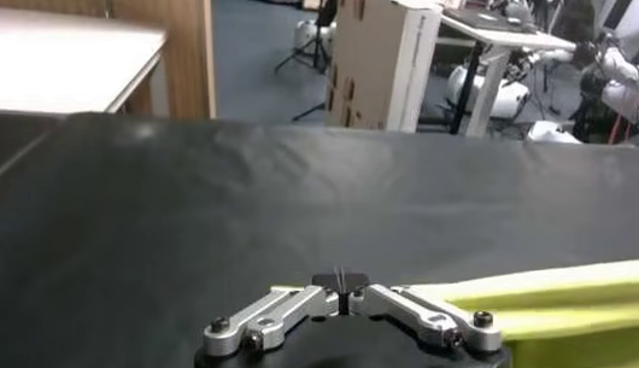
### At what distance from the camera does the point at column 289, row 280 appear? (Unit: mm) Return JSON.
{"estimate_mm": 332}

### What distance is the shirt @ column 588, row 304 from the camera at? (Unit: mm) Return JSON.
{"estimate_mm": 262}

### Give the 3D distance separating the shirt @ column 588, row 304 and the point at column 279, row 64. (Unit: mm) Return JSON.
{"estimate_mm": 3318}

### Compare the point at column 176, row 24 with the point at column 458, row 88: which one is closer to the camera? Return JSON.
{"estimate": "point at column 176, row 24"}

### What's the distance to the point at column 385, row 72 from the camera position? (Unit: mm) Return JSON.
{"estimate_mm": 1248}

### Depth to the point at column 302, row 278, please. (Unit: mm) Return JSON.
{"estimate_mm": 335}

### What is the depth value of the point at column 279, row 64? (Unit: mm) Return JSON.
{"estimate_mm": 3353}

